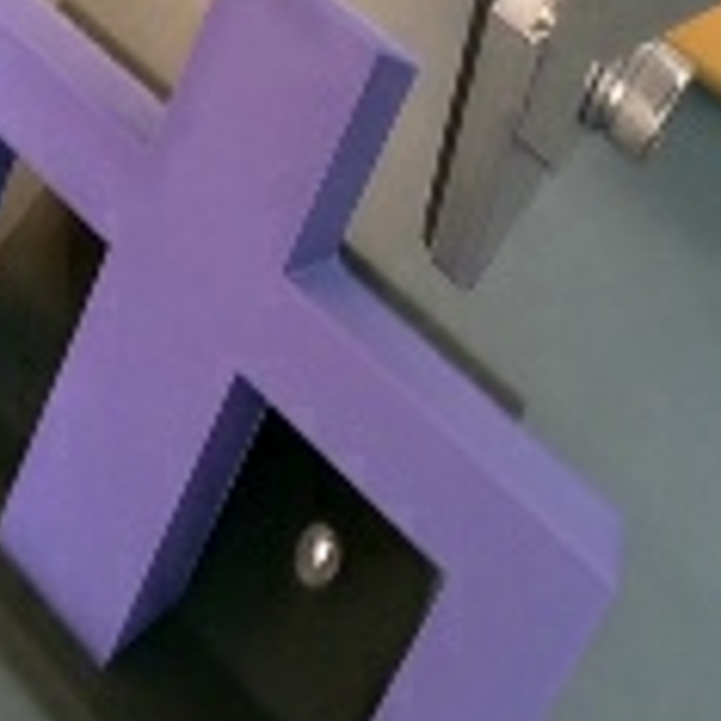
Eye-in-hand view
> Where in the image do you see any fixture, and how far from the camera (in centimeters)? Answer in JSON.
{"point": [200, 656], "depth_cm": 20.5}
